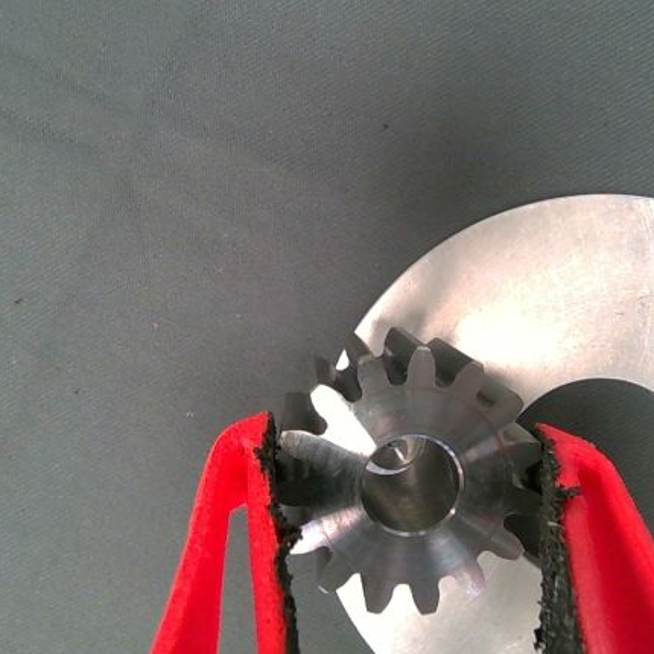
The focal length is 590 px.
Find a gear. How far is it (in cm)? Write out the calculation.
Pixel: (402, 485)
Endpoints: (406, 584), (413, 337)
Span in pixels = √((413 − 406)² + (584 − 337)²) = 247 px
Actual span ≈ 3.8 cm
Distance = focal length × actual span ÷ span in pixels = 590 × 3.8 ÷ 247 = 9.1 cm
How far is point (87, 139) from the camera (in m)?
0.143
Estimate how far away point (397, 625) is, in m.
0.144
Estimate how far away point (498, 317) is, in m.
0.138
